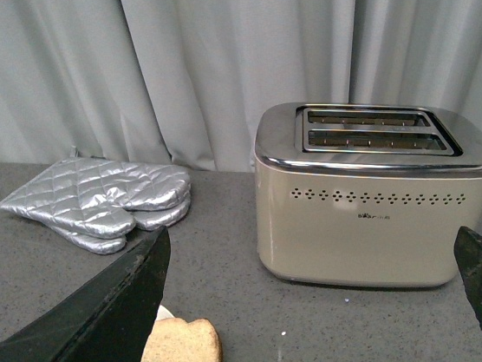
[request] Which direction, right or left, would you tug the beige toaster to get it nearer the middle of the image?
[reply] Left.
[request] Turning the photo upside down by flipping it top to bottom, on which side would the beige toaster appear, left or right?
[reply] Right.
